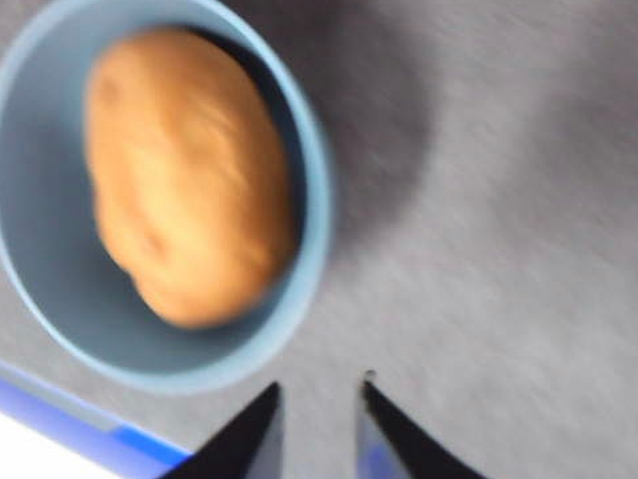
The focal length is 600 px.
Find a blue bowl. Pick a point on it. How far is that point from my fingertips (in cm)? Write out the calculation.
Where the fingertips would meet: at (325, 395), depth ≈ 13.4 cm
Blue bowl: at (64, 275), depth ≈ 21.9 cm
Ahead = object depth - fingertip depth = 21.9 - 13.4 = 8.5 cm
Right of the fingertips ≈ -9.4 cm
Down from the fingertips ≈ -2.7 cm
Total distance = √(ahead² + right² + down²) = √(8.5² + (-9.4)² + (-2.7)²) = 13.0 cm
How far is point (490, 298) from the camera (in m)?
0.207
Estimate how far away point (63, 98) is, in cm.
20.9
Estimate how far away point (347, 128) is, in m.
0.211
